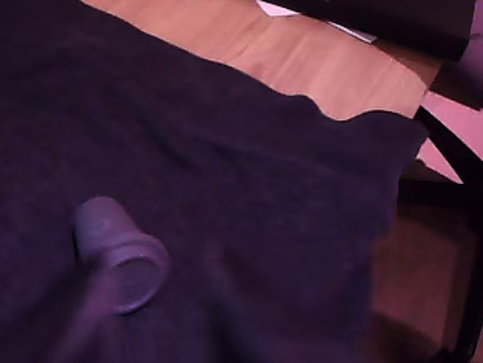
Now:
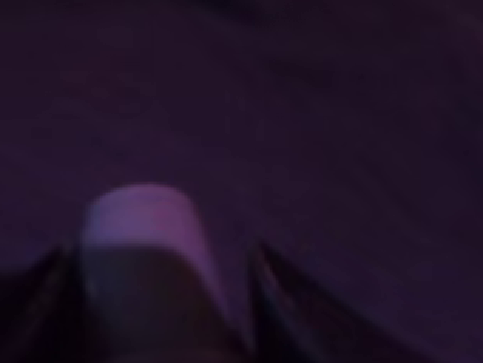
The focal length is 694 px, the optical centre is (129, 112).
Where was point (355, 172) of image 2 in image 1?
[8, 133]
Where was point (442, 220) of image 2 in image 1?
[64, 153]
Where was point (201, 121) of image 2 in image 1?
out of view
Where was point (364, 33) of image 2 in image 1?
[19, 52]
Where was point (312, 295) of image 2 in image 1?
on the gripper
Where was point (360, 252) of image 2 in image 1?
[6, 178]
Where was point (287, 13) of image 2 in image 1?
out of view
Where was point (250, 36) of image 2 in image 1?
out of view
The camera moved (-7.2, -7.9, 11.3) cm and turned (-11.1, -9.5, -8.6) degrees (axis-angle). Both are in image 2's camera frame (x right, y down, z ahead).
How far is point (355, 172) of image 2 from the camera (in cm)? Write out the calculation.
In image 1: (8, 133)
Lens distortion: small
Corrected for the turn = (8, 133) rotated by (11.1, 9.5, 8.6) degrees = (132, -11)
Disparity in x = 132 - 355 = -223 px
Pixels from centre = 132 - 129 = 3 px
Depth = (focal length × move right - pixels from centre × move ahead) / disparity = (694 × (-7.2) - 3 × 11.3) / (-223) = (-4996.8 - 33.9) / (-223) = -5030.7 / (-223) = 22.6 cm
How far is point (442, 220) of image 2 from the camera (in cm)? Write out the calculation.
In image 1: (64, 153)
Lens distortion: small
Corrected for the turn = (64, 153) rotated by (11.1, 9.5, 8.6) degrees = (184, 17)
Disparity in x = 184 - 442 = -258 px
Pixels from centre = 184 - 129 = 55 px
Depth = (focal length × move right - pixels from centre × move ahead) / disparity = (694 × (-7.2) - 55 × 11.3) / (-258) = (-4996.8 - 621.5) / (-258) = -5618.3 / (-258) = 21.8 cm
